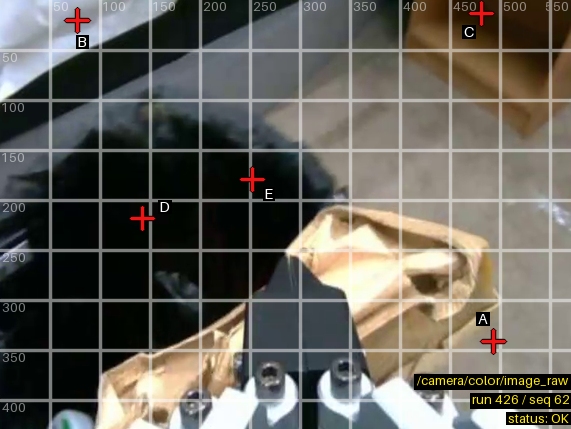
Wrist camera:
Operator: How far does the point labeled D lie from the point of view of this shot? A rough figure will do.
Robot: Approx. 28 cm
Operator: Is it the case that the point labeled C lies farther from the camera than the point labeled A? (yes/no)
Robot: Yes
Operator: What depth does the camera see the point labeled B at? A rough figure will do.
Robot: Approx. 59 cm
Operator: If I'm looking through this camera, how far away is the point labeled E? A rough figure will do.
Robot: Approx. 27 cm
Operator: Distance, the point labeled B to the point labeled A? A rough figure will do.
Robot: Approx. 81 cm
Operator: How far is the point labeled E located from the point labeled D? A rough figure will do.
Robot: Approx. 8 cm
